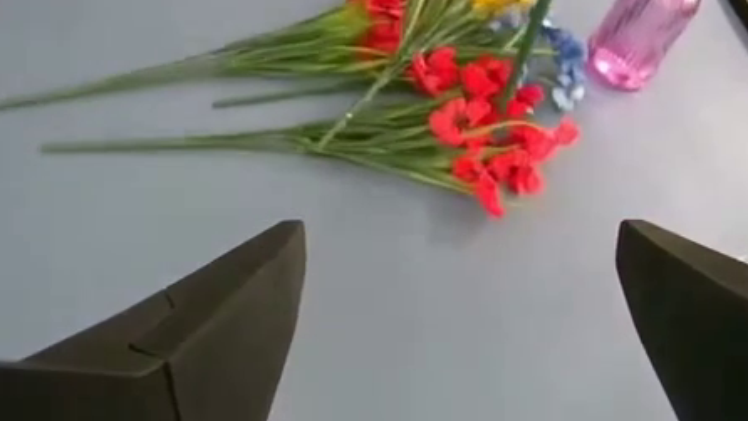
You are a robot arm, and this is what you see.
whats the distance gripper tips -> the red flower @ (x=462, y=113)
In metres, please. I estimate 0.280 m.
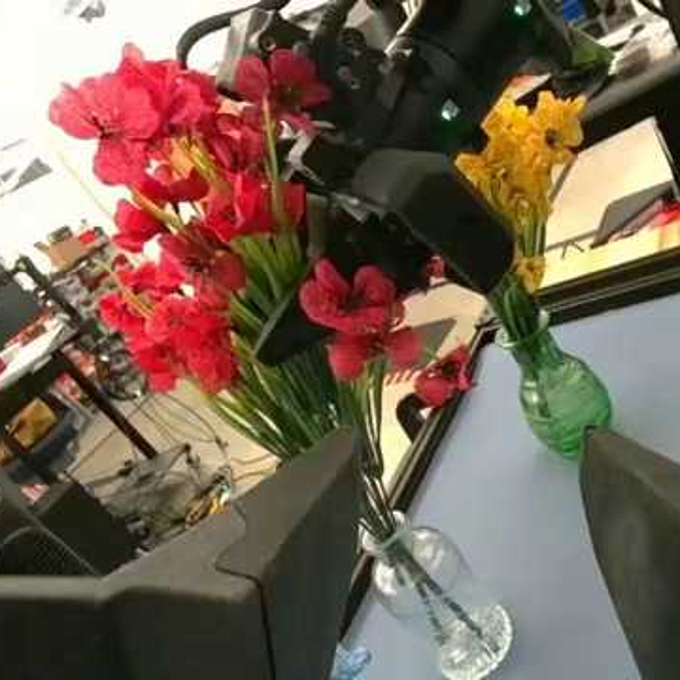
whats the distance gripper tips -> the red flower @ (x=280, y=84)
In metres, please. I estimate 0.174 m.
